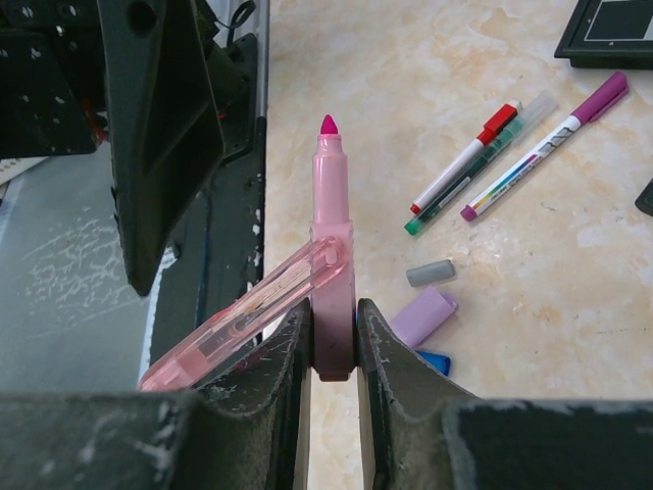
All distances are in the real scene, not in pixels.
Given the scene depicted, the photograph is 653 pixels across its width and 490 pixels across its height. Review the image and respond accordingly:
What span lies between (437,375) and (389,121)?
0.334m

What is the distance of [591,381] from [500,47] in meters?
0.273

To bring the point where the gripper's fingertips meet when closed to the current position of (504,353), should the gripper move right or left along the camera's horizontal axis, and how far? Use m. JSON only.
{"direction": "right", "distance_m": 0.103}

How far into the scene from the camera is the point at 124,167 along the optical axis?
131mm

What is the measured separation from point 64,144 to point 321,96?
307 millimetres

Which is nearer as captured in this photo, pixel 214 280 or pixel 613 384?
pixel 613 384

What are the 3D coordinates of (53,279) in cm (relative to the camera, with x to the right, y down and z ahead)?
(-32.8, 4.1, 54.6)

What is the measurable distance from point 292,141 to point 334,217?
13.19 inches

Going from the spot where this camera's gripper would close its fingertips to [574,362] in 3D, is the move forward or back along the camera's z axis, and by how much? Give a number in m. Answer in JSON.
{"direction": "forward", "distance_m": 0.088}

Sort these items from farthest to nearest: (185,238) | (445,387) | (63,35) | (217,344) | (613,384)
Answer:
(185,238) → (613,384) → (63,35) → (217,344) → (445,387)

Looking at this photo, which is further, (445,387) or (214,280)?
(214,280)

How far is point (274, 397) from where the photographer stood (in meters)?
0.071

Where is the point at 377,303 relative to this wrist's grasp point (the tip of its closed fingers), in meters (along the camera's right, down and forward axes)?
(0.032, 0.021, 0.167)

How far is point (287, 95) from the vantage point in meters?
0.482

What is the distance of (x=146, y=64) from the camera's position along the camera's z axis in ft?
0.428

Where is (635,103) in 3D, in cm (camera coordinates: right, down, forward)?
(20.6, -9.4, 28.1)

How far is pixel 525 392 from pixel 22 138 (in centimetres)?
27.3

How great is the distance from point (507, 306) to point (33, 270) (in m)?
0.582

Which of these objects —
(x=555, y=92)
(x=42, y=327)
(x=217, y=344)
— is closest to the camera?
(x=217, y=344)

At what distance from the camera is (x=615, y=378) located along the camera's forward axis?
0.224 metres

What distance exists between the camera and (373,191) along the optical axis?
0.363m

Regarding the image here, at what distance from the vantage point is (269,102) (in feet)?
1.617

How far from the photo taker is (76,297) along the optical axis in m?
0.505

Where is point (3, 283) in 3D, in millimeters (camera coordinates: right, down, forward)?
(-432, 51, 608)

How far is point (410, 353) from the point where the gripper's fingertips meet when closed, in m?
0.055

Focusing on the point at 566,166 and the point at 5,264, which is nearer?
the point at 566,166

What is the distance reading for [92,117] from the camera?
0.182 m
